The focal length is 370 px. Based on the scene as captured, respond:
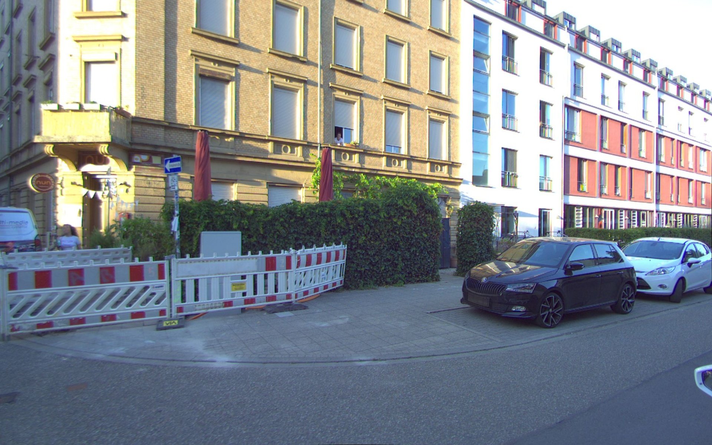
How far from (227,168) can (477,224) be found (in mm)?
9652

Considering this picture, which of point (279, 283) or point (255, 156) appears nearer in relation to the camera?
point (279, 283)

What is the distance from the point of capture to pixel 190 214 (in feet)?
24.1

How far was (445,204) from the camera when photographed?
20665mm

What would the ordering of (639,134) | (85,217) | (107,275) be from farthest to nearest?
(639,134) → (85,217) → (107,275)

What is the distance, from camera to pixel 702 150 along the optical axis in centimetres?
4105

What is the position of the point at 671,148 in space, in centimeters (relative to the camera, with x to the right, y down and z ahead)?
(3119, -733, 3646)

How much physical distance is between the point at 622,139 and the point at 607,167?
3470mm

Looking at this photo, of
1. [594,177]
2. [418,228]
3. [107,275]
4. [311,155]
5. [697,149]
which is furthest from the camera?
[697,149]

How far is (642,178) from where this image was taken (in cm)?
3398

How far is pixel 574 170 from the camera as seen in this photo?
27.4 m

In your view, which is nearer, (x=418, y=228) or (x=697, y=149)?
(x=418, y=228)

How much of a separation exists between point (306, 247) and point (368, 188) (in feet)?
30.5

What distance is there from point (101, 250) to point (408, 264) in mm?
7366

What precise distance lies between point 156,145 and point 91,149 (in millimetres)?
2206

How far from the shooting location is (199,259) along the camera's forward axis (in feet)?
20.5

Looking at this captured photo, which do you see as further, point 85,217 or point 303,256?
point 85,217

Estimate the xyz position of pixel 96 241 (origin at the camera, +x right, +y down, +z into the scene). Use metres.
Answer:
(-6.62, 0.39, 9.23)

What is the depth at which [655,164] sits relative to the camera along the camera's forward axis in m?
34.7

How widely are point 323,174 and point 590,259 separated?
8.41 m

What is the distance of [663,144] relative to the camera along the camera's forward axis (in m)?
35.6

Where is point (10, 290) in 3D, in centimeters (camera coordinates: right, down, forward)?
(-499, 91, 524)

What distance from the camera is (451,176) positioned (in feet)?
67.1
